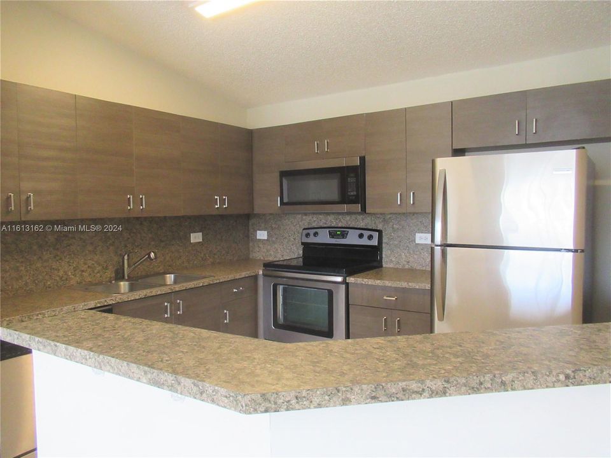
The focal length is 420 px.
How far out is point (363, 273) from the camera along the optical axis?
10.5ft

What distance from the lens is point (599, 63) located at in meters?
2.66

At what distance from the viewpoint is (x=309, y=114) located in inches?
152

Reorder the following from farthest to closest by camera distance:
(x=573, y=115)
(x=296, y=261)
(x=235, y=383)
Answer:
(x=296, y=261) > (x=573, y=115) > (x=235, y=383)

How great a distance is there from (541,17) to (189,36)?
2.15m

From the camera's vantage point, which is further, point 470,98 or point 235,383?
point 470,98

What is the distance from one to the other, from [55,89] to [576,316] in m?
3.34

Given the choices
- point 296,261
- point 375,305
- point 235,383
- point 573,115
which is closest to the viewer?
point 235,383

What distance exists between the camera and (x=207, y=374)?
3.08ft

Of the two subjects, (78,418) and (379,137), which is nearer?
(78,418)

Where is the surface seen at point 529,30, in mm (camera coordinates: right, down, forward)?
(1317, -1171, 2488)

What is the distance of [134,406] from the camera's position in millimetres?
1226

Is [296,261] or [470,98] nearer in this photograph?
[470,98]

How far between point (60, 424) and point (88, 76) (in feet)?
7.66

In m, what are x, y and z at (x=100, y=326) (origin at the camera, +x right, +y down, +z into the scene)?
(-0.70, 0.33, 1.43)

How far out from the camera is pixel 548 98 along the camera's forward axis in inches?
102

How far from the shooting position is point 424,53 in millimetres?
2859

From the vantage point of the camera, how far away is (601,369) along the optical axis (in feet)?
2.99

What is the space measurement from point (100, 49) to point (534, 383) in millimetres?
3236

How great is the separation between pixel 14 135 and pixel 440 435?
244 cm

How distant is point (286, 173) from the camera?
12.0ft

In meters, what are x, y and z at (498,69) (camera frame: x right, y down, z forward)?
(1.36, -1.13, 2.98)

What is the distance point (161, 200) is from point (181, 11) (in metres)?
1.25
